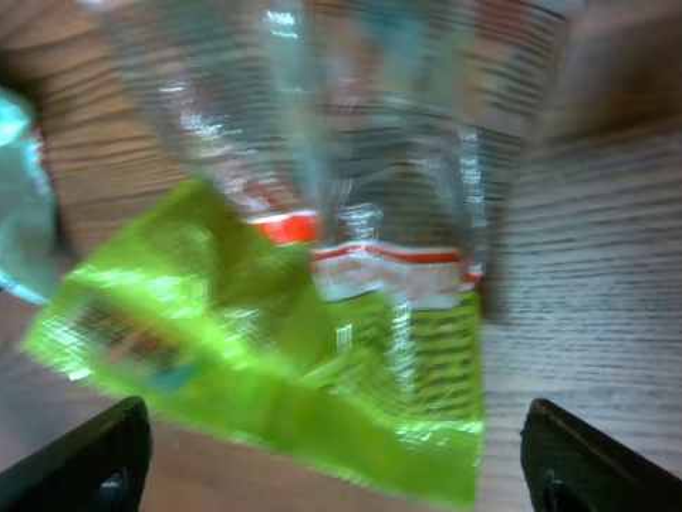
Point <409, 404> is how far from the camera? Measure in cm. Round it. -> 14 centimetres
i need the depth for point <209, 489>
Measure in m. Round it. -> 0.32 metres
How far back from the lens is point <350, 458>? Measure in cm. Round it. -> 14 centimetres
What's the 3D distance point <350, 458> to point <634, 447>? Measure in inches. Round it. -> 4 inches
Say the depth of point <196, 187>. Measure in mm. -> 156 millimetres
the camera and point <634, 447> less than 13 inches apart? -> Yes
